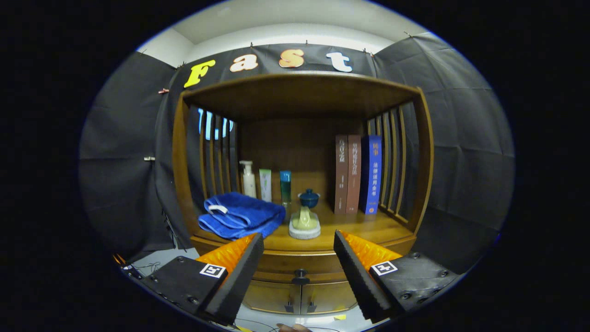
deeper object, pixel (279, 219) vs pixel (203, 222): Pixel (279, 219)
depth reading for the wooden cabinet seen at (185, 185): 10 in
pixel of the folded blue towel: (241, 215)
